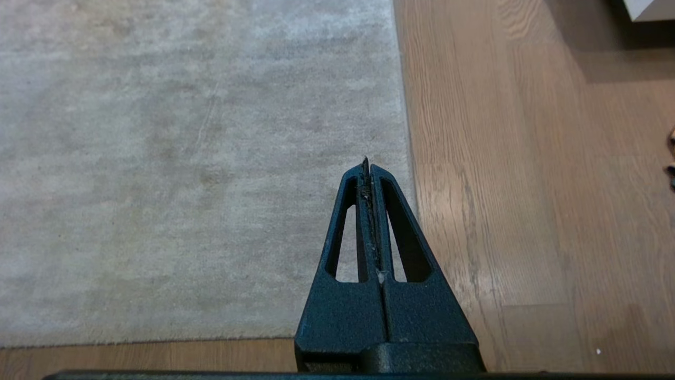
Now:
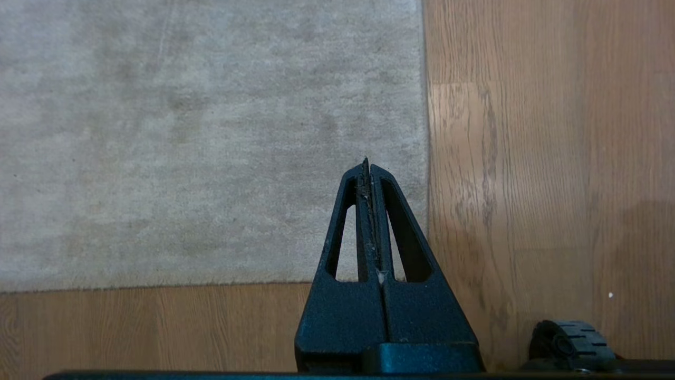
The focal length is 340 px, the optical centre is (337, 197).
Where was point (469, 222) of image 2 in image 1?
[457, 281]
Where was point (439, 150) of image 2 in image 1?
[426, 217]
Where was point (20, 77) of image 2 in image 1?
[84, 157]
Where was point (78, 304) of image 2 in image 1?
[88, 360]
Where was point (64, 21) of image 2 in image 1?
[127, 117]
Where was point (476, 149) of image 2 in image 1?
[458, 216]
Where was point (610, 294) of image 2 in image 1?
[598, 351]
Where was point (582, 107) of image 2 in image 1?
[543, 182]
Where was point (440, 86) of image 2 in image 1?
[423, 166]
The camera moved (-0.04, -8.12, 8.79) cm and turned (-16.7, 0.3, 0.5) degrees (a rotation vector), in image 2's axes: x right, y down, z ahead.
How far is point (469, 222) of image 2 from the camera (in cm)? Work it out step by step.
Match in image 1: (457, 281)
Lens distortion: small
Without the rotation = (457, 281) rotated by (16.7, -0.3, -0.5) degrees = (452, 179)
Shift in y = 179 − 222 = -43 px
Pixels from centre = 179 − 197 = -18 px
Depth = (focal length × move down − pixels from centre × move ahead) ÷ shift = (340 × (-8.12) − (-18) × 8.79) ÷ (-43) = (-2760.8 − (-158.22)) ÷ (-43) = -2602.58 ÷ (-43) = 60.5 cm
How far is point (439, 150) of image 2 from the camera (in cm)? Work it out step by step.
Match in image 1: (426, 217)
Lens distortion: small
Without the rotation = (426, 217) rotated by (16.7, -0.3, -0.5) degrees = (426, 116)
Shift in y = 116 − 150 = -34 px
Pixels from centre = 116 − 197 = -81 px
Depth = (focal length × move down − pixels from centre × move ahead) ÷ shift = (340 × (-8.12) − (-81) × 8.79) ÷ (-34) = (-2760.8 − (-711.99)) ÷ (-34) = -2048.81 ÷ (-34) = 60.3 cm
